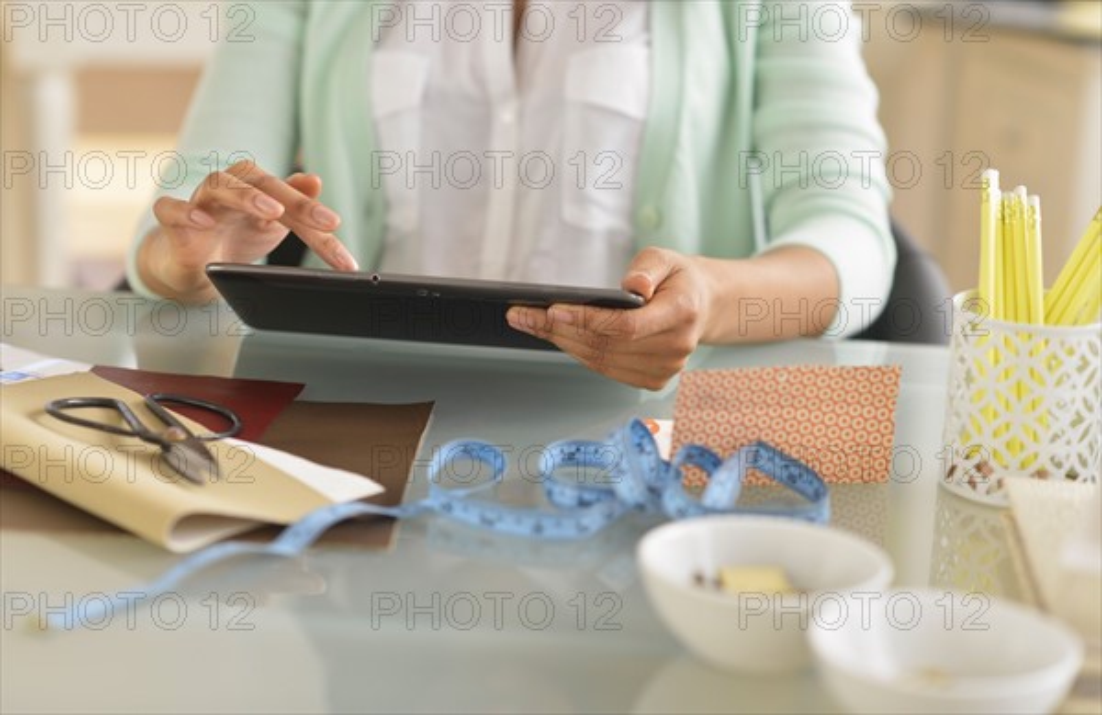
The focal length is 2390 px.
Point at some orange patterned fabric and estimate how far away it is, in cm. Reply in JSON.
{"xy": [796, 416], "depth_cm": 129.1}
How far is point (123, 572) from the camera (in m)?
1.142
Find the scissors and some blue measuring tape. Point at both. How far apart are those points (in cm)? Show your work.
Scissors: at (166, 436), depth ~ 124.2 cm
Blue measuring tape: at (561, 491), depth ~ 122.5 cm
Gap across the image ~ 20.7 cm
Depth gap = 124.2 - 122.5 = 1.7 cm
Distance = sqrt(gap across the image**2 + depth gap**2) = sqrt(20.7**2 + 1.7**2) = 20.8 cm
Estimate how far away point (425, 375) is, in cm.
147.3
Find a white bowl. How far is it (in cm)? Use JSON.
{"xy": [752, 612], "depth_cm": 104.4}
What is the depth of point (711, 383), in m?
1.314
